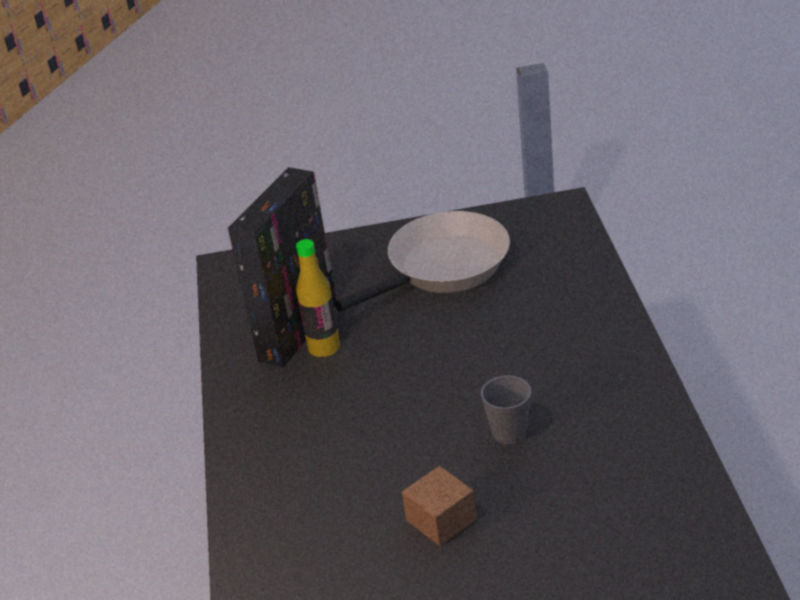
distance camera to pixel x=41, y=32 - 4.91 m
distance camera to the box at x=278, y=261 - 2.36 m
distance camera to pixel x=84, y=161 - 4.56 m
distance camera to the pan at x=440, y=255 - 2.67 m
distance camera to the cup at x=507, y=407 - 2.16 m
distance camera to pixel x=273, y=66 - 4.97 m
pixel x=297, y=240/pixel x=407, y=210 closer to camera - Pixel x=297, y=240
pixel x=670, y=270 camera distance - 3.70 m
